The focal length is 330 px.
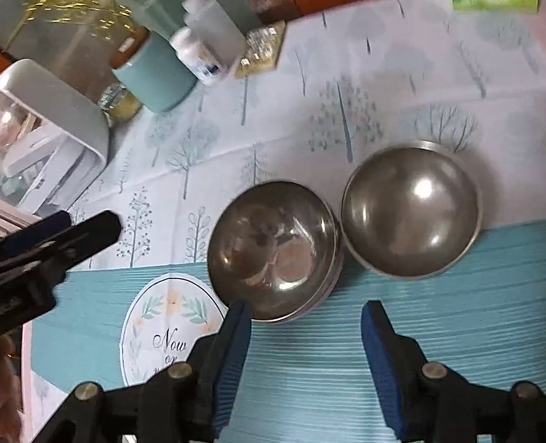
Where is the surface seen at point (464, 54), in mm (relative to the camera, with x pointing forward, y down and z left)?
(295, -200, -220)

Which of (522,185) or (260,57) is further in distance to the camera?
(260,57)

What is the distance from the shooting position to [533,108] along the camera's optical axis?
0.24 metres

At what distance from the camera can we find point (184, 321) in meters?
0.35

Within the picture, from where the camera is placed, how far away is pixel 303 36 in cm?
43.0

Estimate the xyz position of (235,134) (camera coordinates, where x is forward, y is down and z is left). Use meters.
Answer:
(0.417, -0.115, 0.051)

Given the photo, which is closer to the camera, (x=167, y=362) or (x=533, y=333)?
(x=533, y=333)

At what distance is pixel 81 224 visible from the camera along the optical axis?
0.486 feet

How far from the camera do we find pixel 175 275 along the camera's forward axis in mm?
384

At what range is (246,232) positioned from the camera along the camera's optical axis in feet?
0.94

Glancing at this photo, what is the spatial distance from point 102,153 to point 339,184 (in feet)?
1.52

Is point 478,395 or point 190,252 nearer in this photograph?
point 478,395

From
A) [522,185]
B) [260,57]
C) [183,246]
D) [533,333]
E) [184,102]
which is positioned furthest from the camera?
[184,102]

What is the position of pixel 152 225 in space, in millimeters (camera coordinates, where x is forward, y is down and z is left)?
(436, 5, 172)

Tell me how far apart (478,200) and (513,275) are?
0.266 ft

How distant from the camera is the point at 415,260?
21.7 centimetres

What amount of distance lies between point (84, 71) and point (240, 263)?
67.0cm

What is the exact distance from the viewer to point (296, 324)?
29.0 centimetres

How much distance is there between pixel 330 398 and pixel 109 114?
0.63m

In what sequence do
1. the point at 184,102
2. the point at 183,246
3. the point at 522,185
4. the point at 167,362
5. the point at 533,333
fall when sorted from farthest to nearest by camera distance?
the point at 184,102, the point at 183,246, the point at 167,362, the point at 522,185, the point at 533,333

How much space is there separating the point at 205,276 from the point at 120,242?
0.626 ft

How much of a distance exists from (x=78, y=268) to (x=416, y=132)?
0.57 m

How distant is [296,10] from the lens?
1.553 feet
